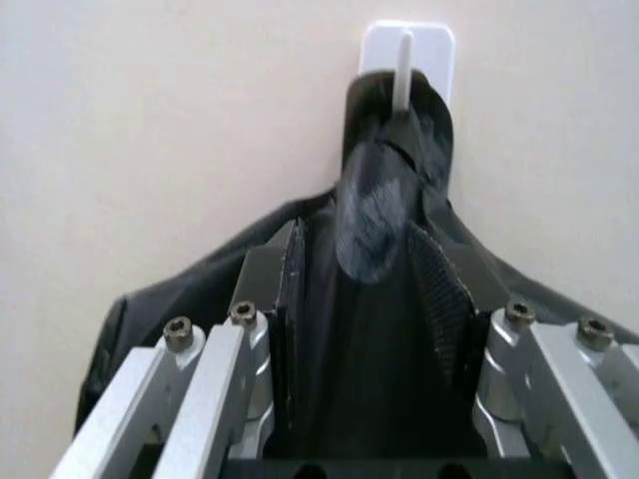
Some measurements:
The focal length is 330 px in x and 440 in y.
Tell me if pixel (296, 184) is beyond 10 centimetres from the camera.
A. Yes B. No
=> A
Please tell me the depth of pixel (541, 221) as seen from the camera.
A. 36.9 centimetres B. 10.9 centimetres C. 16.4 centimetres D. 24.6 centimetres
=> C
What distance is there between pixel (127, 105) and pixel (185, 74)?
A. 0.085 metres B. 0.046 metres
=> B
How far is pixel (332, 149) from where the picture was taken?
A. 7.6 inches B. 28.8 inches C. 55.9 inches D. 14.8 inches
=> A
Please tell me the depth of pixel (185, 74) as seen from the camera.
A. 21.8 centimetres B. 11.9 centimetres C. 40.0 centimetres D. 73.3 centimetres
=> A
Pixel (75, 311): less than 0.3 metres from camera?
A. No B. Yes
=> B
